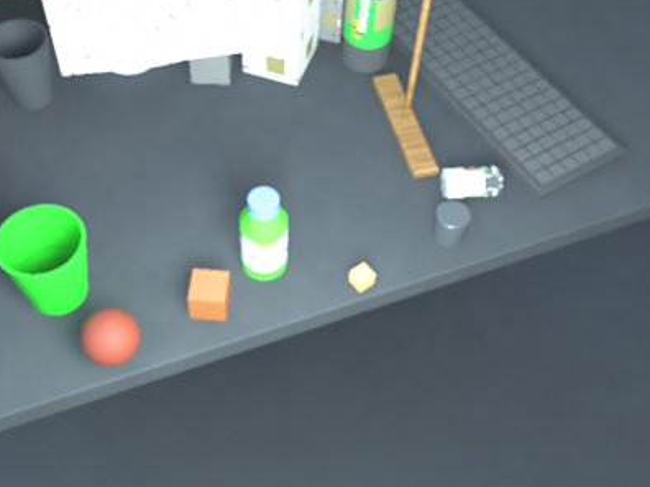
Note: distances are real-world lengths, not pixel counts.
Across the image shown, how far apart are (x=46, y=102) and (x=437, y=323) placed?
1.119 m

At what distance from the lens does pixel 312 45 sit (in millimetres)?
1093

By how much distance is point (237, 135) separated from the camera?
3.348 ft

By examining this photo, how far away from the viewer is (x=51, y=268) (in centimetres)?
89.5

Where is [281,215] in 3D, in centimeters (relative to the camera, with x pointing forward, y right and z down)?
(84.8, -4.3, -2.8)

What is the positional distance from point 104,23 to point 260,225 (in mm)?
240

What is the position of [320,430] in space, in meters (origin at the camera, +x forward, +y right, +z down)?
(1.759, -0.009, 0.380)

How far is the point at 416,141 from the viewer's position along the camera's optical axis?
101.3 cm

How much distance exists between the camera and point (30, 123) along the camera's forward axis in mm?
1015

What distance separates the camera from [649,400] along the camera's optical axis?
1838mm

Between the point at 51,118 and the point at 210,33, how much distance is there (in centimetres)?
29.3

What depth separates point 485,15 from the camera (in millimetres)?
1167

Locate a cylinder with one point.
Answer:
[450,223]

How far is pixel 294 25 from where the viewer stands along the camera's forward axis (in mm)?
851
